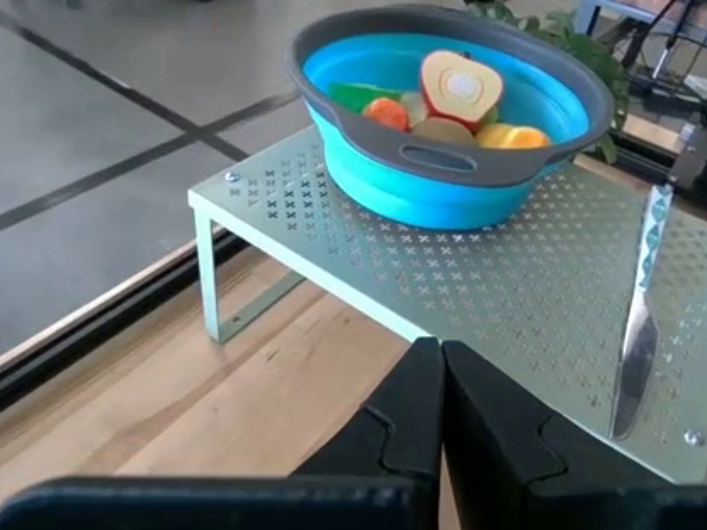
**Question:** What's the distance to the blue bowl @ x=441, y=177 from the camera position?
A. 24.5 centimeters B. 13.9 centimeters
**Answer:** A. 24.5 centimeters

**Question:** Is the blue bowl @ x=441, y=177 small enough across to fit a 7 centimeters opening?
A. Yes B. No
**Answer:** B. No

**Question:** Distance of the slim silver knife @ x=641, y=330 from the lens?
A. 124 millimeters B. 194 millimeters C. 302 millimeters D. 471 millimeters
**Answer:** C. 302 millimeters

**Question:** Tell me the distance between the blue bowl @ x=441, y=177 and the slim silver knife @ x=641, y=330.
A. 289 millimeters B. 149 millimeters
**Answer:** B. 149 millimeters

